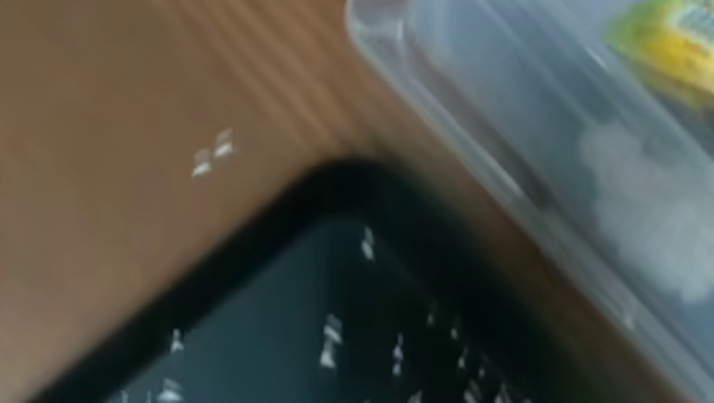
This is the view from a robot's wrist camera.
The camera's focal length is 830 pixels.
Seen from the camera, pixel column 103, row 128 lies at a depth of 12.0 in.
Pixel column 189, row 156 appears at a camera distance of 12.1 in.
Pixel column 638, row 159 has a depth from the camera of 10.6 in.
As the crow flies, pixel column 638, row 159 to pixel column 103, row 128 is 7.4 in.
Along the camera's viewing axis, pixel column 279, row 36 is 12.7 in out.
